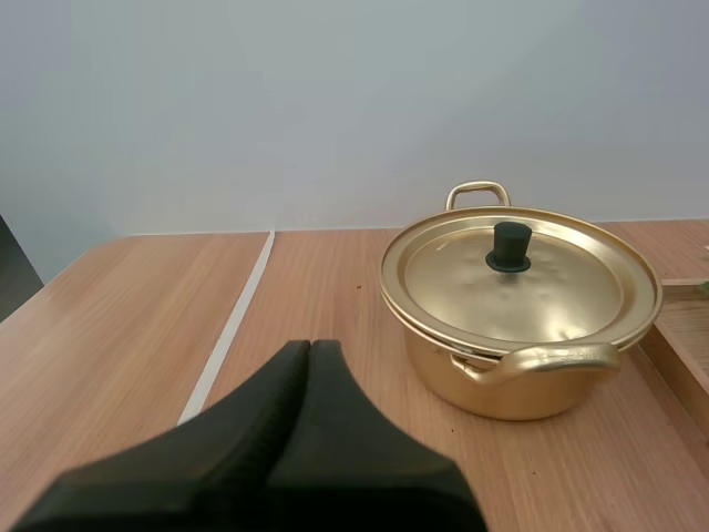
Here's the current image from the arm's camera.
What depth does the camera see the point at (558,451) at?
Depth: 24.8 cm.
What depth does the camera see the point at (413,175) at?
Depth: 46.7 cm.
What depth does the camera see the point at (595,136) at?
Depth: 43.3 cm.
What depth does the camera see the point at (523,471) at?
Depth: 23.8 cm.
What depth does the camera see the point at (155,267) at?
Depth: 45.7 cm.
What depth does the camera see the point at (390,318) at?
Depth: 36.1 cm.
